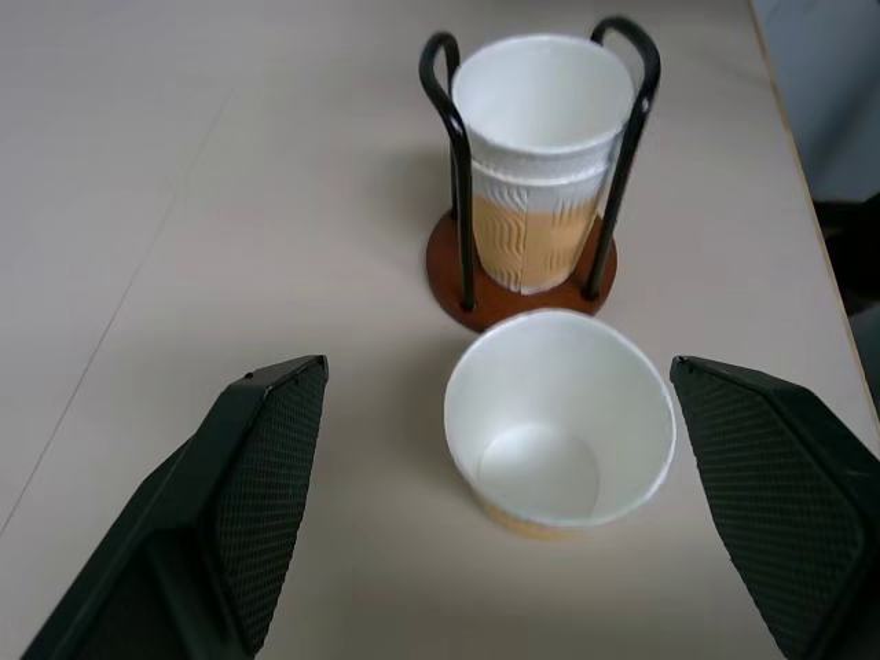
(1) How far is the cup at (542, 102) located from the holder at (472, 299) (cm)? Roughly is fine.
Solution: 10cm.
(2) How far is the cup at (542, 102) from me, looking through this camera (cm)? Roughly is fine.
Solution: 24cm.
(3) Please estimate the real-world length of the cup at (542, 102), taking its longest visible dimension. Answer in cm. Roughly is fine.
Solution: 11cm.
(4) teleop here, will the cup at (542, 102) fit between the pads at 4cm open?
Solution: No.
